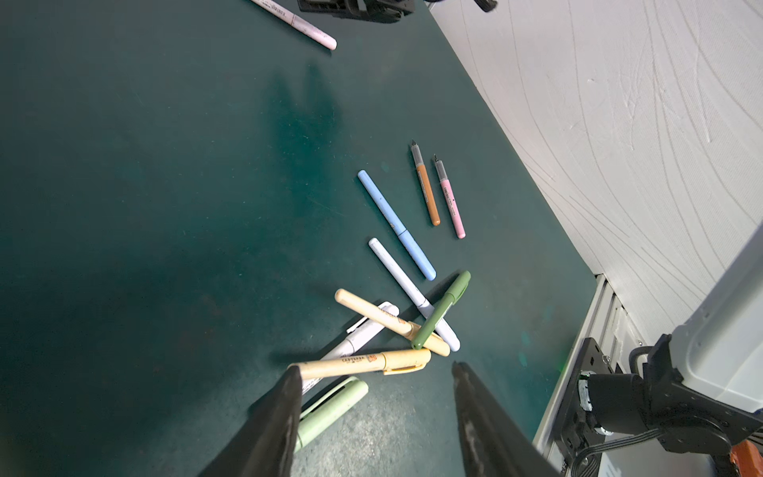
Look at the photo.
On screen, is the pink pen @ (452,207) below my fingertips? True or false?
false
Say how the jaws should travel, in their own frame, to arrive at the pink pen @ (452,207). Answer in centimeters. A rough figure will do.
right by 11; down by 5; forward by 28
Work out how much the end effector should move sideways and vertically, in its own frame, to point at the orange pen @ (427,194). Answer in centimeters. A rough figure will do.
right by 7; down by 3
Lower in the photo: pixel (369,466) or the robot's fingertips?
pixel (369,466)
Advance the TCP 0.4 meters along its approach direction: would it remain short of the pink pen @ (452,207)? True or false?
false
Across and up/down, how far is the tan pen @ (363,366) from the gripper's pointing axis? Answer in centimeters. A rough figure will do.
left by 1; down by 9
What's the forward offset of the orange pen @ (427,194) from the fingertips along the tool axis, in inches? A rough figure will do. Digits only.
11
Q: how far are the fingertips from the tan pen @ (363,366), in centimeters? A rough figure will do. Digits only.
12
